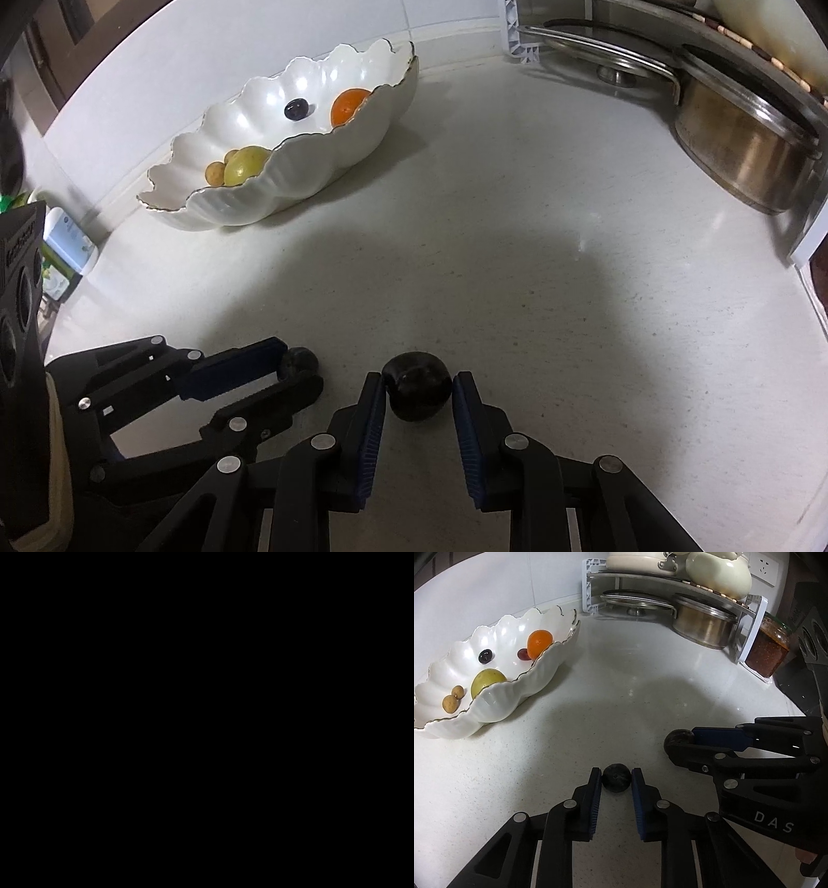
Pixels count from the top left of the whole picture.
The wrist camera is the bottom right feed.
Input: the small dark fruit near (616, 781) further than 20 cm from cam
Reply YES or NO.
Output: NO.
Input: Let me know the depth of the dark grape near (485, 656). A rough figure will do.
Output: 21 cm.
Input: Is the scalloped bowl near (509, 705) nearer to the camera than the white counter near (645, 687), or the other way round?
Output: The scalloped bowl.
